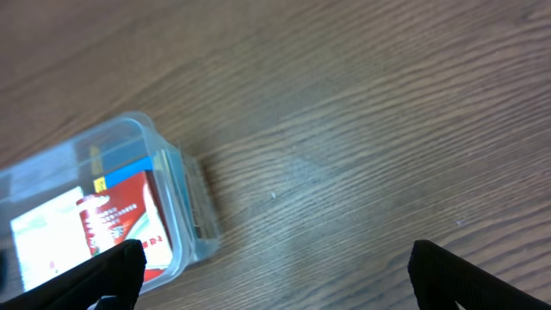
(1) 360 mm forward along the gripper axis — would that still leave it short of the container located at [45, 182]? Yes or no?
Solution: No
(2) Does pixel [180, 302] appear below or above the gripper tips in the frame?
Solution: Below
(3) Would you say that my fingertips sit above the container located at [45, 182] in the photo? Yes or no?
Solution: No
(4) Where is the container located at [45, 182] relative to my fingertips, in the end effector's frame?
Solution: 214 mm to the left, 61 mm down, 151 mm forward
